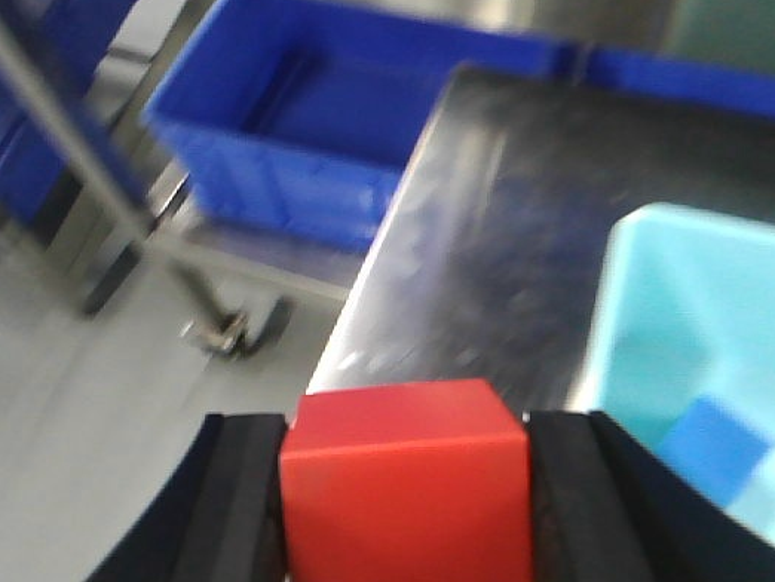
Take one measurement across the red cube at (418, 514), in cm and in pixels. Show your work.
Actual size ~ 3.3 cm
Edge pixels: (284, 520), (530, 510)
Apparent size = sqrt((530 - 284)**2 + (520 - 510)**2) = 246 px
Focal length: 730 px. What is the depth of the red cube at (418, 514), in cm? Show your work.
Distance from the camera = focal length * actual size / apparent size = 730 * 3.3 / 246 = 9.8 cm
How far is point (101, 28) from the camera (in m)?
1.182
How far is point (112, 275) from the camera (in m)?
1.438
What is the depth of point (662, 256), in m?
0.325
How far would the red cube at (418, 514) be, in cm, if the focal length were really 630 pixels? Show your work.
Distance from the camera = focal length * actual size / apparent size = 630 * 3.3 / 246 = 8.5 cm
